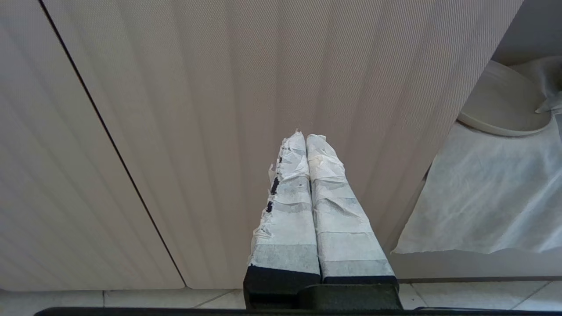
The camera is separated from pixel (x=532, y=41) by 0.645 m.
By my estimate, pixel (x=44, y=138) is 0.339 m from the camera.
Pixel (x=179, y=91) sits 0.298 m from the camera.
The depth at pixel (x=252, y=146) is 0.357 m.
The estimated distance from pixel (x=96, y=66) to pixel (x=179, y=91) is 0.079 m.
